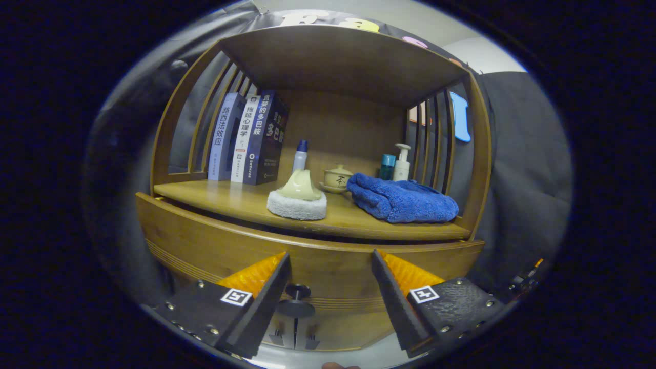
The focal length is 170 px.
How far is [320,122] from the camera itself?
49.6 centimetres

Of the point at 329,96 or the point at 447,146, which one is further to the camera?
the point at 329,96

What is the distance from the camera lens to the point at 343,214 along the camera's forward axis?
23.5 cm

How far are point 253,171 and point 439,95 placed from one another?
0.523 meters

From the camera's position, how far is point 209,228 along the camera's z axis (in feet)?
0.419

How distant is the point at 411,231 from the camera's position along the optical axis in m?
0.198

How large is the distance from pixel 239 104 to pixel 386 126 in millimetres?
457

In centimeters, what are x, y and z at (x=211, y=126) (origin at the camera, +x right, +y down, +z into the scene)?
(-27.7, -17.2, 28.5)

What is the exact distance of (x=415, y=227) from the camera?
215 mm

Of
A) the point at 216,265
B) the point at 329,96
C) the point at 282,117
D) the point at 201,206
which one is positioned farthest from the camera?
the point at 329,96

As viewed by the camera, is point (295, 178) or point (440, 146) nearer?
point (295, 178)

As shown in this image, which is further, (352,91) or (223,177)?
(352,91)

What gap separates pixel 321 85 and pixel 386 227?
508mm

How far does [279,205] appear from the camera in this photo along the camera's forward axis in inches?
7.17

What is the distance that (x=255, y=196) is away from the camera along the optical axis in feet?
0.826

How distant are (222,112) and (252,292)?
0.415 m

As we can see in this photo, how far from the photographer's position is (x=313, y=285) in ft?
0.453

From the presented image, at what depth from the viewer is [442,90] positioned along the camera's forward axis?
0.926 feet

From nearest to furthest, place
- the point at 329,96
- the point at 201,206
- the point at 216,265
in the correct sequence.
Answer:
the point at 216,265
the point at 201,206
the point at 329,96

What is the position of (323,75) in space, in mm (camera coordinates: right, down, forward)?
(-25, -378, 369)

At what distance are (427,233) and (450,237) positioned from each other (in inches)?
2.10

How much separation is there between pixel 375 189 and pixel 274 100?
341mm

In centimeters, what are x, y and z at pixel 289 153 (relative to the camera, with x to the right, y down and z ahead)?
(-13.4, -13.5, 50.2)
